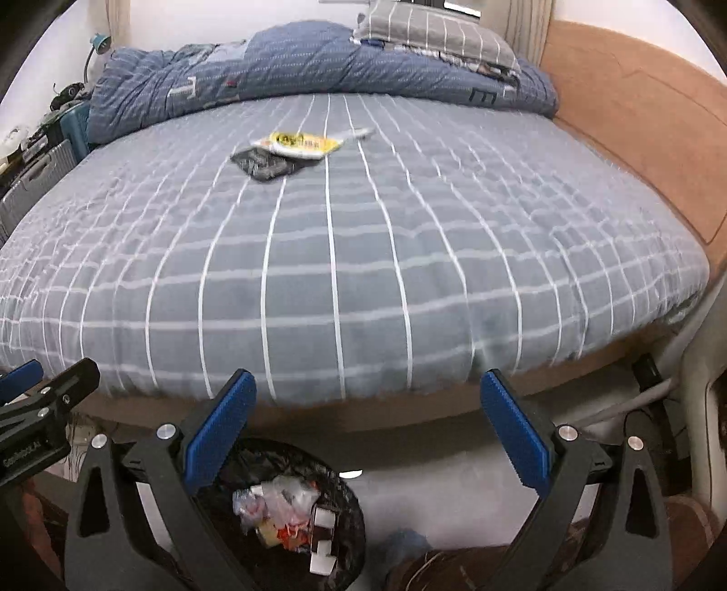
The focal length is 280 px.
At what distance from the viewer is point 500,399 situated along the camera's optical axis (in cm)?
9.0

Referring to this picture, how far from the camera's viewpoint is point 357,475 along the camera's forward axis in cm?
52.2

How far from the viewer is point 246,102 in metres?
0.733

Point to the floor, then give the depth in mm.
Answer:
[436,482], 516 mm

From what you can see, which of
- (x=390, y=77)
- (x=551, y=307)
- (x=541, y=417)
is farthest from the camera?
(x=390, y=77)

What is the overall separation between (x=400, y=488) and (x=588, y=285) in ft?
1.774

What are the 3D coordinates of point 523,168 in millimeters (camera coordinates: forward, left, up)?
(382, -256, 213)

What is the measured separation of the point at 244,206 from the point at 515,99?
116.0 centimetres

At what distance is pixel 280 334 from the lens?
0.178 m

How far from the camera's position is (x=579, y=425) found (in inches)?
21.65

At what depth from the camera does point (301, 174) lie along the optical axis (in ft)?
1.010

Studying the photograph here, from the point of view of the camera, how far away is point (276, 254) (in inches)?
7.91

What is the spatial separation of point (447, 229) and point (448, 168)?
167mm

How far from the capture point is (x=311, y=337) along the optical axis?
0.181 metres

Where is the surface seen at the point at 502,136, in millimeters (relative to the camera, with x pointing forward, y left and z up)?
(521, -308, 371)

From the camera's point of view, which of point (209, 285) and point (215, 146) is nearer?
point (209, 285)

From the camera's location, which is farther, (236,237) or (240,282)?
(236,237)

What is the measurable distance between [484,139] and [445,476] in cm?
72.4
